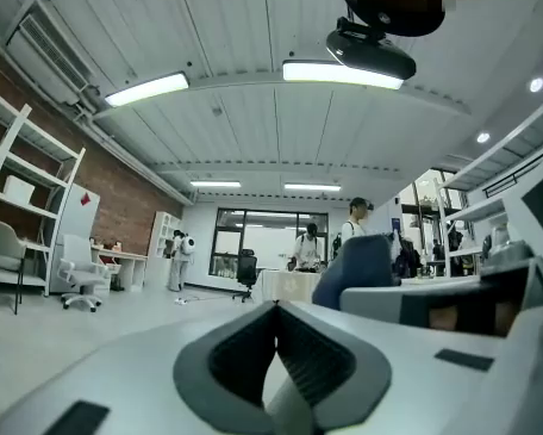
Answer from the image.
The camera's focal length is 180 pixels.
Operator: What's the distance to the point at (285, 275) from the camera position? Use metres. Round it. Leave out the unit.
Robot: 2.3
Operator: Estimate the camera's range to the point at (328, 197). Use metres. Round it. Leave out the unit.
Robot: 5.0
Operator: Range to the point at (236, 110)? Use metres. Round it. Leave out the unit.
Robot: 2.3
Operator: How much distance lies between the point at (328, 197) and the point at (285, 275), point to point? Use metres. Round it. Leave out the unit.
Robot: 3.4
